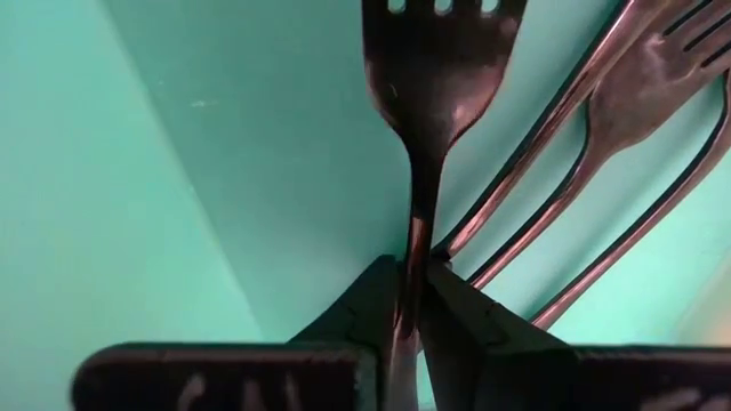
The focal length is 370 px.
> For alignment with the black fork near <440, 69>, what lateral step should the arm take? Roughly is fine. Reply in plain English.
The sideways correction needed to align the end effector with the black fork near <440, 69> is 2 millimeters right.
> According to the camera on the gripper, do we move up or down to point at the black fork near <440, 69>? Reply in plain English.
The gripper, to aim squarely at the black fork near <440, 69>, must move in the image up.
